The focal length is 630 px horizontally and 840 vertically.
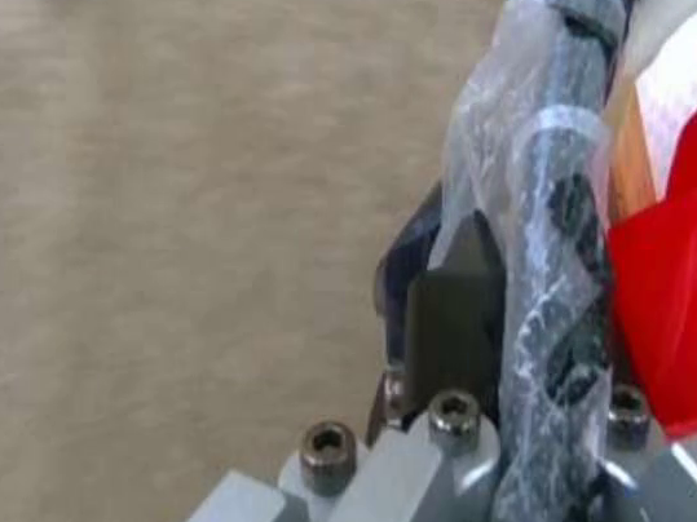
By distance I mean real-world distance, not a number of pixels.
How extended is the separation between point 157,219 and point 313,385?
0.457 feet

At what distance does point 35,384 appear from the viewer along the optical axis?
0.42 meters

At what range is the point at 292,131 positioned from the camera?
0.48 metres

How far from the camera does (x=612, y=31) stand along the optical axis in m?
0.11

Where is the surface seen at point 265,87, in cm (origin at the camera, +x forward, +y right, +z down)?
(48.9, -6.1, -9.8)

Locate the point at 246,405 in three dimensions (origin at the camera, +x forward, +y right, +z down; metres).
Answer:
(0.430, -0.066, 0.071)

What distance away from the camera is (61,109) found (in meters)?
0.47

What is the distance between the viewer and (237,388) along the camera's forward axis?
1.418 ft

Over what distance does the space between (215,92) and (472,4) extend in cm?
21.5

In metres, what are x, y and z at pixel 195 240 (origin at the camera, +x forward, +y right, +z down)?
(0.456, -0.104, -0.010)

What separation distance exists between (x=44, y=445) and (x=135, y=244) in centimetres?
10.9

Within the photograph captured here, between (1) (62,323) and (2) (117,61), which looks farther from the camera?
(2) (117,61)

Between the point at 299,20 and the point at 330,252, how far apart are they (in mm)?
147

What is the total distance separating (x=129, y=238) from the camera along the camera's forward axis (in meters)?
0.45

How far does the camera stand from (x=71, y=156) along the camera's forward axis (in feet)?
1.53

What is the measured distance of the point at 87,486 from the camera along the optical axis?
1.350 ft

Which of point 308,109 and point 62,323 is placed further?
point 308,109

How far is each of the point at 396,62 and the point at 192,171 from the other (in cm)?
16.7

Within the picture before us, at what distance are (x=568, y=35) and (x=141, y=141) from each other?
16.09 inches

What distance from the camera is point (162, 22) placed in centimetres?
49.6
